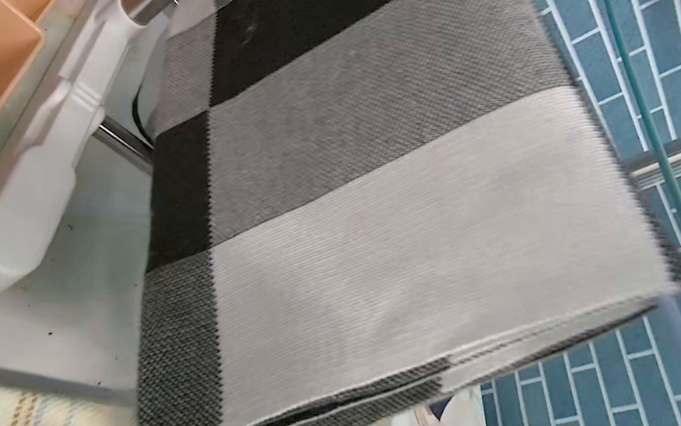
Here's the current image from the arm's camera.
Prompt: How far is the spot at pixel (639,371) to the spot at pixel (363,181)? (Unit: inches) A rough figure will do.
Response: I get 27 in.

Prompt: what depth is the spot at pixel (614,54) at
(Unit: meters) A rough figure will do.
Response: About 0.64 m.

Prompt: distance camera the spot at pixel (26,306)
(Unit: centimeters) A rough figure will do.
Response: It's 31 cm away.

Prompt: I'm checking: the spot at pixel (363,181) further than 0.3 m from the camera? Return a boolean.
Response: false

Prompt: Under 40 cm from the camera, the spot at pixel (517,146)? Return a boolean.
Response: true

